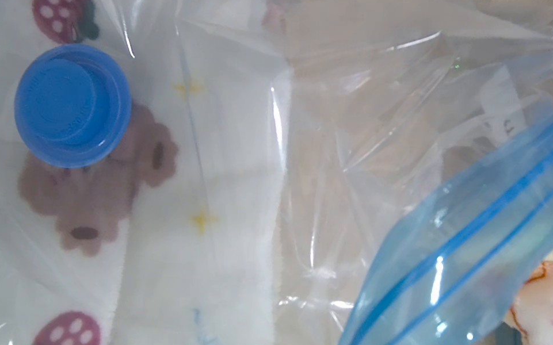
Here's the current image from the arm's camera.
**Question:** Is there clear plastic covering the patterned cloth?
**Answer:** Yes, clear plastic lies over the patterned cloth.

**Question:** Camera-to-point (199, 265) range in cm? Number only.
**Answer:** 21.5

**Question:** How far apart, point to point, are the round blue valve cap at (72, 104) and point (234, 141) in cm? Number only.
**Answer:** 7.8

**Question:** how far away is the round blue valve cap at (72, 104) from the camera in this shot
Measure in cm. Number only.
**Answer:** 20.2

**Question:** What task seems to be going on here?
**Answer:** Packing fabric into storage bags.

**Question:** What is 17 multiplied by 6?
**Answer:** 17 multiplied by 6 is 102.

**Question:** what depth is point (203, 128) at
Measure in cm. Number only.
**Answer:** 22.9

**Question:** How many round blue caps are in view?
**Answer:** Just one.

